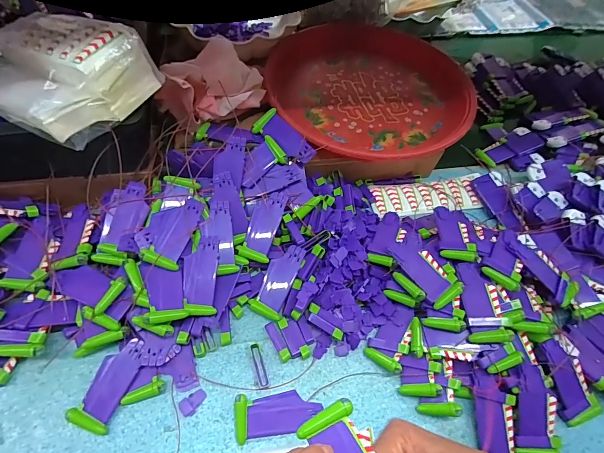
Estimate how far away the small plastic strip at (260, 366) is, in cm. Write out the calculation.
Edge pixels: (254, 343), (264, 388)
Physical size ≈ 5.1 cm
Size in pixels = √((264 − 254)² + (388 − 343)²) = 46 px
Focal length ≈ 330 px
Distance = focal length × physical size / size in pixels = 330 × 5.1 / 46 = 36.6 cm
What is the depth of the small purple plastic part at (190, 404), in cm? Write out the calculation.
Edge pixels: (180, 411), (206, 394)
Physical size ≈ 3.3 cm
Size in pixels = √((206 − 180)² + (411 − 394)²) = 31 px
Distance = focal length × physical size / size in pixels = 330 × 3.3 / 31 = 35.1 cm
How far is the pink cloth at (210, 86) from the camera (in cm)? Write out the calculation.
Edge pixels: (159, 108), (259, 71)
Physical size ≈ 14.0 cm
Size in pixels = √((259 − 159)² + (108 − 71)²) = 107 px
Distance = focal length × physical size / size in pixels = 330 × 14.0 / 107 = 43.2 cm
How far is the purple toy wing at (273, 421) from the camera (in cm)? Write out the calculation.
Edge pixels: (234, 415), (323, 408)
Physical size ≈ 9.2 cm
Size in pixels = √((323 − 234)² + (415 − 408)²) = 89 px
Distance = focal length × physical size / size in pixels = 330 × 9.2 / 89 = 34.1 cm
